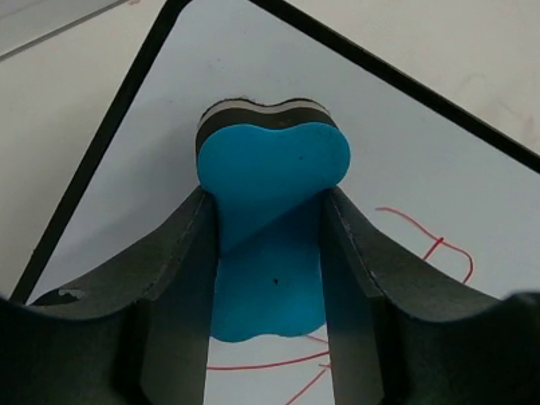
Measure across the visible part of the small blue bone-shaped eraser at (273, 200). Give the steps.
Actual span ≈ 6.8 cm
Opposite edges: (273, 106), (273, 333)
Apparent span = 333 - 106 = 227 px
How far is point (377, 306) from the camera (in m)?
0.07
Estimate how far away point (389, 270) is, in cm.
8.6
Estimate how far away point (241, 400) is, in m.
0.20
